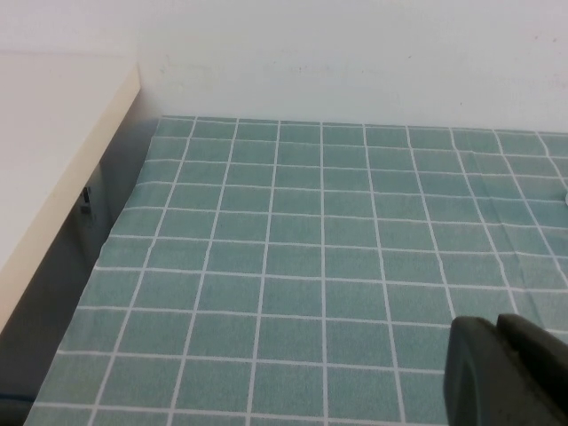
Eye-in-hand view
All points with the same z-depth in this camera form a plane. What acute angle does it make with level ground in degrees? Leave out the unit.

51

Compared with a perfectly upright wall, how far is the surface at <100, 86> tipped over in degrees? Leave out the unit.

88

